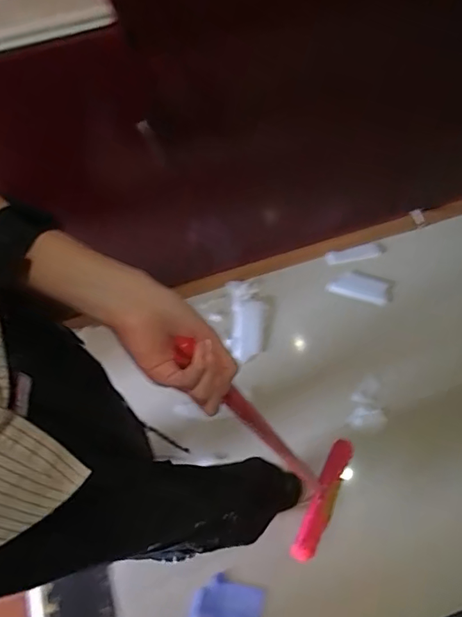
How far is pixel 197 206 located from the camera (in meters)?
1.497

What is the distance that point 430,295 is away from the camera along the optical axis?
1440mm

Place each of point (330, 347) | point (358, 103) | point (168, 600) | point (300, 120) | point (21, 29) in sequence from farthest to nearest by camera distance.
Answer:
1. point (330, 347)
2. point (168, 600)
3. point (300, 120)
4. point (358, 103)
5. point (21, 29)

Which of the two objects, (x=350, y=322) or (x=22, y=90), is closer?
(x=22, y=90)

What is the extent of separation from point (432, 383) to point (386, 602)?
677mm

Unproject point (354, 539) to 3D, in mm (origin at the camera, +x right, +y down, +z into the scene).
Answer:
(380, 700, 1269)

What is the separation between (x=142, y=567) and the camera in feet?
4.202

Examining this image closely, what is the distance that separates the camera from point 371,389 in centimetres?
137.4

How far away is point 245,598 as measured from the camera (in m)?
1.196

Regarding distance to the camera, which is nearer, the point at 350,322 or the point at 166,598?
the point at 166,598

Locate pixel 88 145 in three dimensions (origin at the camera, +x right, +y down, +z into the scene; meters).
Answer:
(-0.377, -0.450, 1.436)

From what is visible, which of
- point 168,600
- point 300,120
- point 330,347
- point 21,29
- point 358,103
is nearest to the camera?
point 21,29

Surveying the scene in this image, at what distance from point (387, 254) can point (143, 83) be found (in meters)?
0.921

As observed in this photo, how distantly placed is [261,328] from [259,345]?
61 mm

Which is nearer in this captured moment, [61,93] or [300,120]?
[300,120]

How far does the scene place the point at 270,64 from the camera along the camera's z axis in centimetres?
98.1

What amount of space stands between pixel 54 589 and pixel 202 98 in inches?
53.79

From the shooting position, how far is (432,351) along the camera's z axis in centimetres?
141.0

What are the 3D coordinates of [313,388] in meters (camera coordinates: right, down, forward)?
(0.280, 0.265, 1.431)

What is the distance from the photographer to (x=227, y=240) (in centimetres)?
155.3

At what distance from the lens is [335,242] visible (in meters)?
1.570

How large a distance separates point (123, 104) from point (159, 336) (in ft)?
3.550

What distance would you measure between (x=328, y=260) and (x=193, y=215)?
482mm
